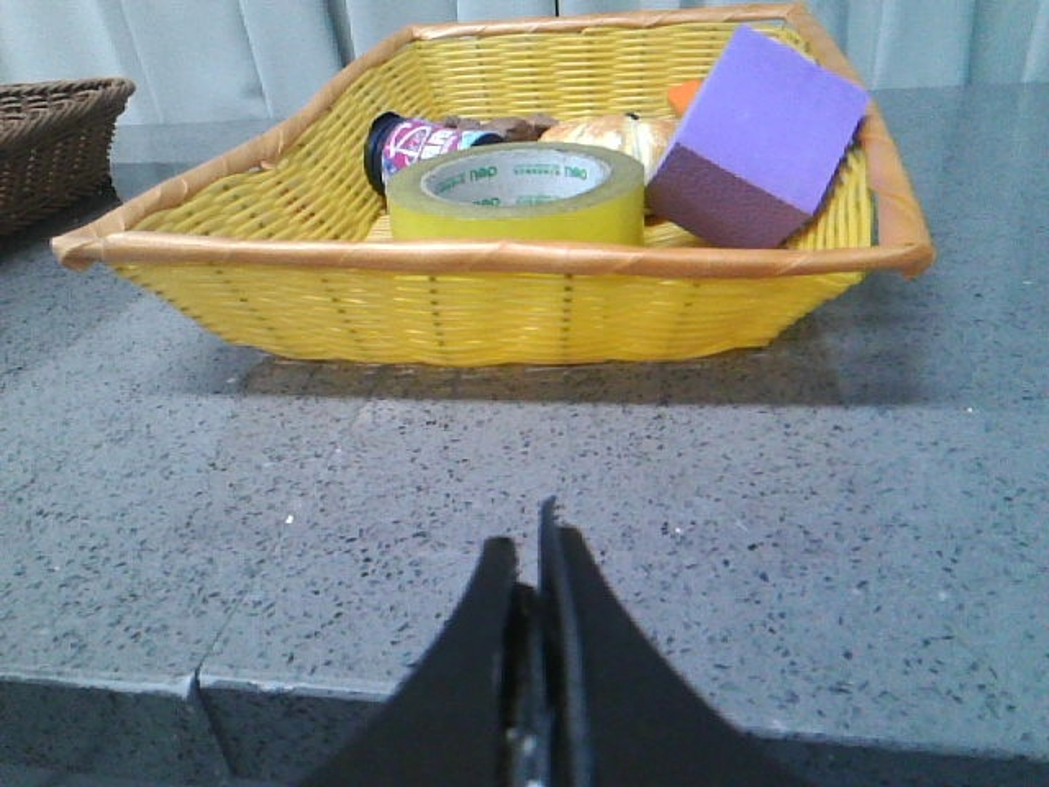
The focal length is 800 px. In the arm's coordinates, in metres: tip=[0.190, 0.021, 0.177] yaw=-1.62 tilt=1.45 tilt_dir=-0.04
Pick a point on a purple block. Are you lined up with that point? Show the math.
Purple block: pixel (754, 138)
Spot straight below the gripper: below the image
Error right in the image ≈ 0.088 m
Error up in the image ≈ 0.232 m
Image right, in the arm's axes = (cos(yaw), sin(yaw)) = (cos(-1.62), sin(-1.62)) = (-0.049, -0.999)
Image up, in the arm's axes = (-sin(yaw), cos(yaw)) = (0.999, -0.049)
Move = error right * image right + error up * image up = 0.088 * (-0.049, -0.999) + 0.232 * (0.999, -0.049) = (0.227, -0.099) m
Target = tip + move = (0.190, 0.021) + (0.227, -0.099) = (0.417, -0.078) m
Distance to move = sqrt(0.227^2 + (-0.099)^2) = 0.248 m
Lined up (within 0.02 m)? 0.248 >= 0.02, so no
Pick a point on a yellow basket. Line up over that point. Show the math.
Yellow basket: pixel (494, 302)
Spot straight below the gripper: below the image
Error right in the image ≈ -0.016 m
Error up in the image ≈ 0.173 m
Image right, in the arm's axes = (cos(yaw), sin(yaw)) = (cos(-1.62), sin(-1.62)) = (-0.049, -0.999)
Image up, in the arm's axes = (-sin(yaw), cos(yaw)) = (0.999, -0.049)
Move = error right * image right + error up * image up = -0.016 * (-0.049, -0.999) + 0.173 * (0.999, -0.049) = (0.174, 0.008) m
Target = tip + move = (0.190, 0.021) + (0.174, 0.008) = (0.364, 0.029) m
Distance to move = sqrt(0.174^2 + 0.008^2) = 0.174 m
Lined up already (within 0.02 m)? 0.174 >= 0.02, so no
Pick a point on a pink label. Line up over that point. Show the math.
Pink label: pixel (430, 138)
Spot straight below the gripper: below the image
Error right in the image ≈ -0.054 m
Error up in the image ≈ 0.363 m
Image right, in the arm's axes = (cos(yaw), sin(yaw)) = (cos(-1.62), sin(-1.62)) = (-0.049, -0.999)
Image up, in the arm's axes = (-sin(yaw), cos(yaw)) = (0.999, -0.049)
Move = error right * image right + error up * image up = -0.054 * (-0.049, -0.999) + 0.363 * (0.999, -0.049) = (0.365, 0.036) m
Target = tip + move = (0.190, 0.021) + (0.365, 0.036) = (0.555, 0.057) m
Distance to move = sqrt(0.365^2 + 0.036^2) = 0.367 m
Lined up already (within 0.02 m)? 0.367 >= 0.02, so no
